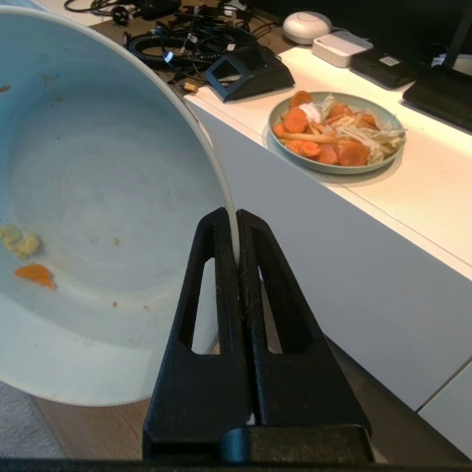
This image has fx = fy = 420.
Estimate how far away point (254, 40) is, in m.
0.843
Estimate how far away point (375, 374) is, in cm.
70.8
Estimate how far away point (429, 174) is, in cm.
58.8
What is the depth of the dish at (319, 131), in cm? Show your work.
Real size ≈ 18.9 cm
Endpoints: (270, 128), (405, 137)
Size in the image = √((405 - 270)² + (137 - 128)²) = 135 px
Distance from the camera = focal length × real size / size in the image = 420 × 18.9 / 135 = 58.8 cm
